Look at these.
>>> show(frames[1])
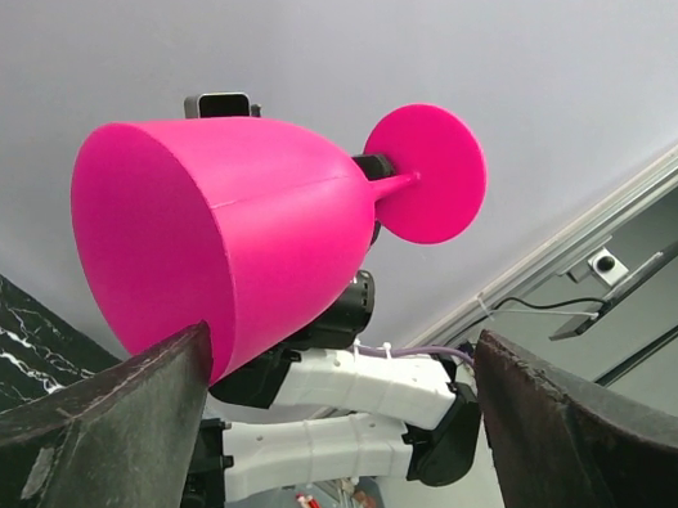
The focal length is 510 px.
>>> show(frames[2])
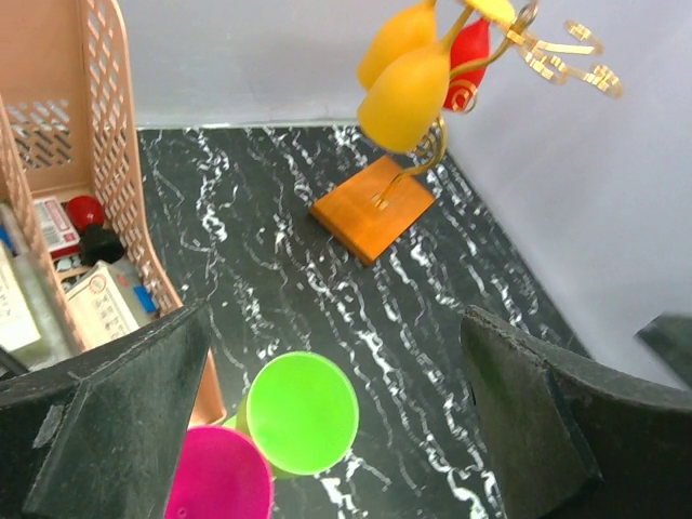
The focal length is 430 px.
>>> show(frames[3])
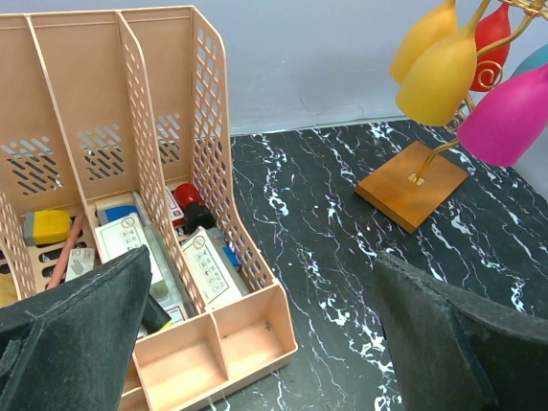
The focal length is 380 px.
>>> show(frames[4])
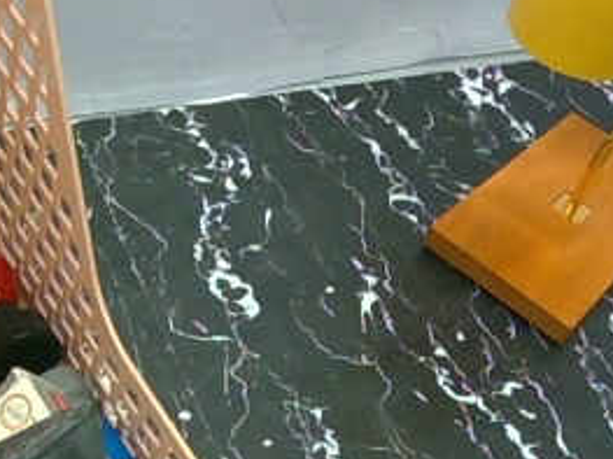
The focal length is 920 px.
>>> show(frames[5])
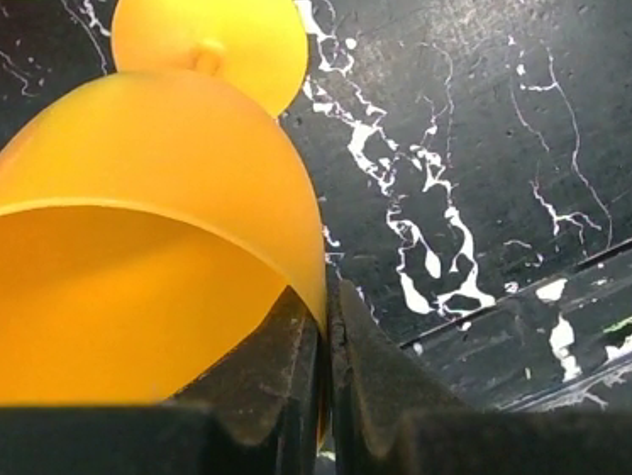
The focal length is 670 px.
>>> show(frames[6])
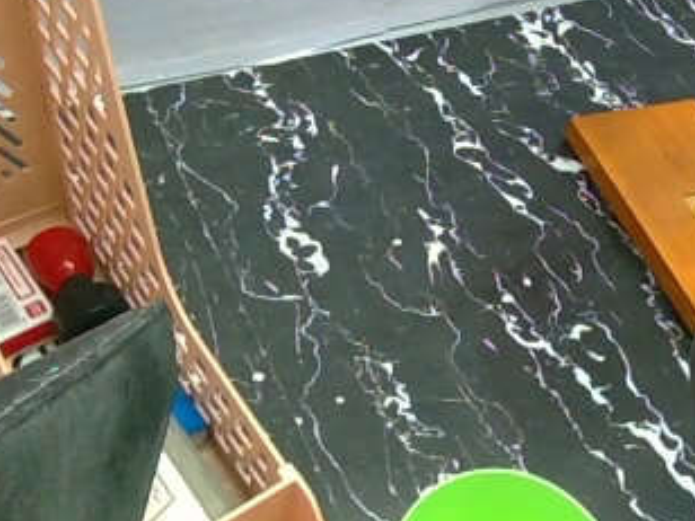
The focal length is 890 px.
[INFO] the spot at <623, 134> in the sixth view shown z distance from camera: 65 centimeters
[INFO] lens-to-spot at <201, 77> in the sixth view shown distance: 68 centimeters
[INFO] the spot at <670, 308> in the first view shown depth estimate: 297 centimeters
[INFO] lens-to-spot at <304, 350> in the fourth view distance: 56 centimeters
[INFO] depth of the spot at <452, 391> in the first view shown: 50 centimeters
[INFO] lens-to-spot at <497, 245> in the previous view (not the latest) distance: 31 centimeters
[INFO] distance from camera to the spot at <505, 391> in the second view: 11 centimeters
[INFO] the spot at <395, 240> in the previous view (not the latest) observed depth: 31 centimeters
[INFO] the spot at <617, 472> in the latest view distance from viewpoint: 50 centimeters
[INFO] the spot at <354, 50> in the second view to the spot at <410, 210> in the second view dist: 28 centimeters
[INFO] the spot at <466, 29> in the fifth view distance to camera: 27 centimeters
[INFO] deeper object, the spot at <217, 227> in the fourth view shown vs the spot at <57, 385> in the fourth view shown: the spot at <217, 227> in the fourth view shown
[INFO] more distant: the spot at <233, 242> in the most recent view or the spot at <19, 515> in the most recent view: the spot at <233, 242> in the most recent view
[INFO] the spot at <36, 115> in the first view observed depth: 60 centimeters
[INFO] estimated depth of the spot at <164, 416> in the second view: 11 centimeters
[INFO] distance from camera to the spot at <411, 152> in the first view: 28 centimeters
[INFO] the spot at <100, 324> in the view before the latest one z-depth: 15 centimeters
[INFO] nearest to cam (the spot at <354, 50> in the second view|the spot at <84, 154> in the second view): the spot at <84, 154> in the second view
